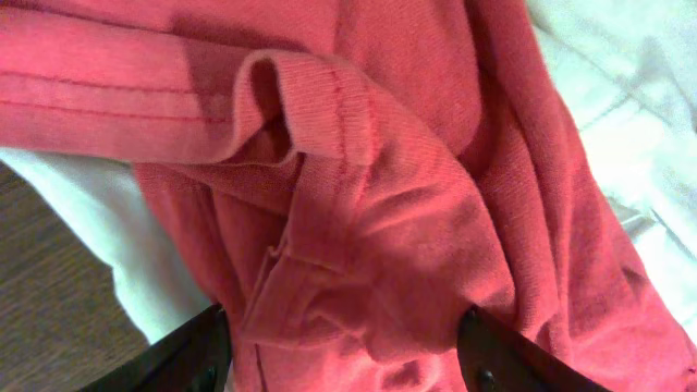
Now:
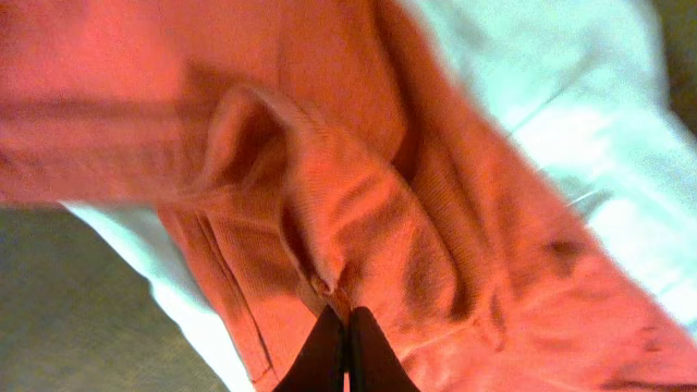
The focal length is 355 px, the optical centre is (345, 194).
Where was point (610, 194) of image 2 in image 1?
[653, 220]
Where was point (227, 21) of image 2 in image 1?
out of view
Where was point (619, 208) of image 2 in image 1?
[654, 237]
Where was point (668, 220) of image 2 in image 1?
[692, 255]
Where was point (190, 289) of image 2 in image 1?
[166, 288]
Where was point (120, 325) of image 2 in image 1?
[55, 330]
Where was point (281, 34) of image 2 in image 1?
out of view
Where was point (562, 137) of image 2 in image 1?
[612, 153]
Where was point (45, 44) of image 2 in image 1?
out of view
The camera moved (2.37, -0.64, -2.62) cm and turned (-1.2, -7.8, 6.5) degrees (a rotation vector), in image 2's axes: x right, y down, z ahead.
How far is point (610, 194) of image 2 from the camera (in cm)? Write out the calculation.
Same point in image 1: (653, 220)
Lens distortion: small
Corrected for the turn = (653, 220) rotated by (1.2, 7.8, -6.5) degrees = (750, 173)
Shift in x = 750 - 610 = 140 px
Pixels from centre = 750 - 345 = 405 px
Depth = (focal length × move right - pixels from centre × move ahead) / shift = (355 × 2.37 - 405 × (-2.62)) / 140 = (841.35 - (-1061.1)) / 140 = 1902.45 / 140 = 13.6 cm
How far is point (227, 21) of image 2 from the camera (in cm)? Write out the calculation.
Same point in image 1: out of view, so can't triangulate
Depth ≈ 11.5 cm
